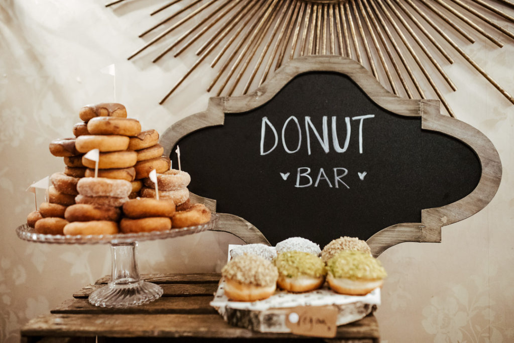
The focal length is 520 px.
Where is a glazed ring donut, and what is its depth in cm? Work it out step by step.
Location: (104, 187)
Edge pixels: (77, 186), (131, 189)
Size in the image = sqrt((131 - 77)^2 + (189 - 186)^2) = 54 px
True size: about 8.1 cm
Depth = focal length * true size / size in the image = 520 * 8.1 / 54 = 78.0 cm
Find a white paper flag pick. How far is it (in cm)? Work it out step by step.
Location: (113, 73)
Edge pixels: (108, 65), (115, 101)
Size in the image = sqrt((115 - 108)^2 + (101 - 65)^2) = 37 px
True size: about 6.2 cm
Depth = focal length * true size / size in the image = 520 * 6.2 / 37 = 87.1 cm
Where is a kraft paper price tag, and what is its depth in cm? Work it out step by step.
Location: (312, 321)
Edge pixels: (285, 319), (336, 322)
Size in the image = sqrt((336 - 285)^2 + (322 - 319)^2) = 51 px
True size: about 6.9 cm
Depth = focal length * true size / size in the image = 520 * 6.9 / 51 = 70.4 cm
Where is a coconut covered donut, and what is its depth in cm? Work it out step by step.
Location: (354, 272)
Edge pixels: (327, 270), (386, 275)
Size in the image = sqrt((386 - 327)^2 + (275 - 270)^2) = 59 px
True size: about 8.6 cm
Depth = focal length * true size / size in the image = 520 * 8.6 / 59 = 75.8 cm
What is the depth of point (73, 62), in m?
1.107
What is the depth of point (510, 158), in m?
1.031
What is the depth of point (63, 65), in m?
1.109
